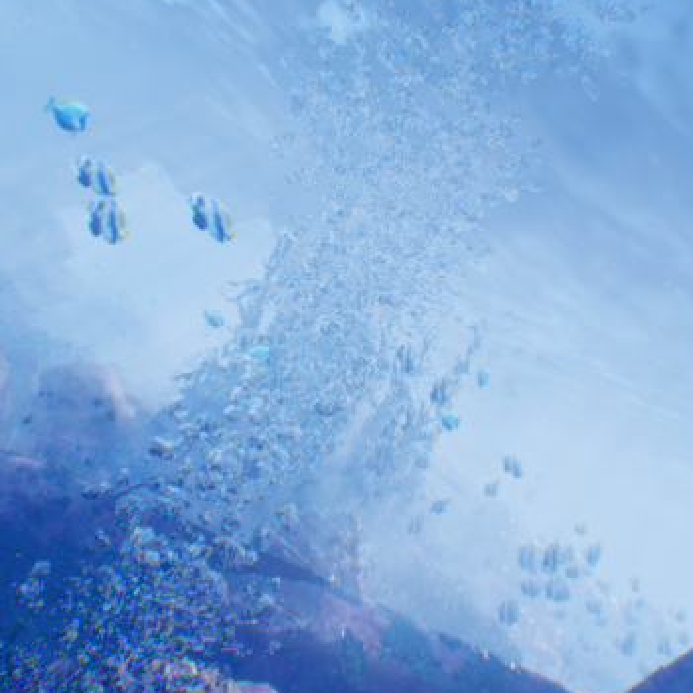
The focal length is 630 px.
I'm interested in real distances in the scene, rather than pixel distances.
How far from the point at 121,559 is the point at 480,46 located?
523 inches

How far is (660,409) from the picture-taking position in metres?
34.8

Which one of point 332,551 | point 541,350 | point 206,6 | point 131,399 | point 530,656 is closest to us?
point 332,551

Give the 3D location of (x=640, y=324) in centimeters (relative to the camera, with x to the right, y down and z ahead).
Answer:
(1186, -100, 2521)

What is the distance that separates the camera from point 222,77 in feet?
80.2

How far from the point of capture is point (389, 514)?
71.4 ft

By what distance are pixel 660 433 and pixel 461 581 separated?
22.8 m

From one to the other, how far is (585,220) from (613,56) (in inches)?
303

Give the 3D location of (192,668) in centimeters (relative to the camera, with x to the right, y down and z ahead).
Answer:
(-102, 210, 458)

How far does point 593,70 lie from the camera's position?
518 inches

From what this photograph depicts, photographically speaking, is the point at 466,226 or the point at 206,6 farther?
the point at 466,226

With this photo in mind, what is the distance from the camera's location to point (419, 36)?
50.1 feet

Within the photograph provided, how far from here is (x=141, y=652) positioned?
186 inches

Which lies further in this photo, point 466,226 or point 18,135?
point 18,135

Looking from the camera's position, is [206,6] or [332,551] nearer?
[332,551]

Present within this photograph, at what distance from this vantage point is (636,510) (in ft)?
264

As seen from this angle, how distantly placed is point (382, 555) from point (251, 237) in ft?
127

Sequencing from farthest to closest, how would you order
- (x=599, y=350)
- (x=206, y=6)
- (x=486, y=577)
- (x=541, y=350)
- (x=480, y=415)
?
(x=480, y=415) → (x=541, y=350) → (x=599, y=350) → (x=486, y=577) → (x=206, y=6)

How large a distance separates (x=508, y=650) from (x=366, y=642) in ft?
39.2

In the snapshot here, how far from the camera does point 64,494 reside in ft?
23.1

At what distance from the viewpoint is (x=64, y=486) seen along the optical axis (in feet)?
23.4

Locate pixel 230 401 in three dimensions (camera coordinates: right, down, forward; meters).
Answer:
(-2.42, 1.06, 13.60)

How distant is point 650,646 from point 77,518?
30.7 m
